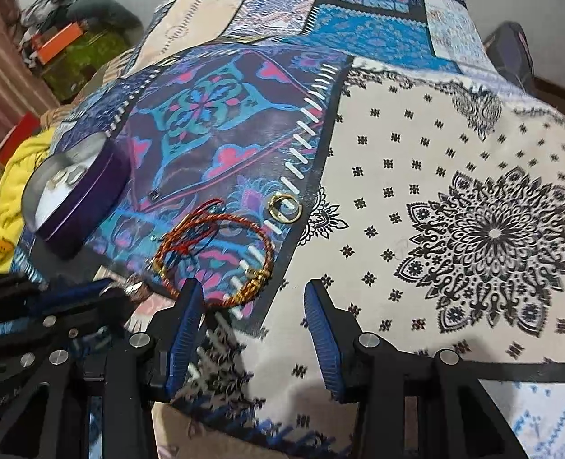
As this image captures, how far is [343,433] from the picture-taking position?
0.094 metres

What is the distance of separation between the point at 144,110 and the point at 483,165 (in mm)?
286

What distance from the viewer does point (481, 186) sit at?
0.133 metres

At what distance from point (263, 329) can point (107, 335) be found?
0.088m

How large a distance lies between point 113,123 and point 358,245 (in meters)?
0.259

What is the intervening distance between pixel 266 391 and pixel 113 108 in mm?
303

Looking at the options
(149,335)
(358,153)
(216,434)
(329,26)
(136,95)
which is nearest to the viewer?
(149,335)

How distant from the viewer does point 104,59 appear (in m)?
1.144

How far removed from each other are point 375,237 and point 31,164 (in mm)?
604

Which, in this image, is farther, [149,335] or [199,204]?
[199,204]

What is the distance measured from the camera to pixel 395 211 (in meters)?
0.151

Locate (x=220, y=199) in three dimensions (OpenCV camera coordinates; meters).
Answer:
(-0.038, -0.019, 0.171)

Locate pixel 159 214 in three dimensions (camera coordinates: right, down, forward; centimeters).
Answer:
(-8.0, -1.0, 16.9)

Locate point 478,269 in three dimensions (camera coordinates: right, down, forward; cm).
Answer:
(9.1, 1.9, 10.4)

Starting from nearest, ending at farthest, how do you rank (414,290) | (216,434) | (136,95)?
(216,434), (414,290), (136,95)

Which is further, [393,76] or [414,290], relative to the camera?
[393,76]

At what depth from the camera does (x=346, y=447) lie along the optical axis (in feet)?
0.296

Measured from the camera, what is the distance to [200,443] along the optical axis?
93mm

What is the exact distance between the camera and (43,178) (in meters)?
0.180

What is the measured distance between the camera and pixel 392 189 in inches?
6.14

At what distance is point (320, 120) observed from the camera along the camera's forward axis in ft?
0.570

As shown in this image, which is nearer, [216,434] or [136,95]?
[216,434]

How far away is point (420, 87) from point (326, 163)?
100 millimetres
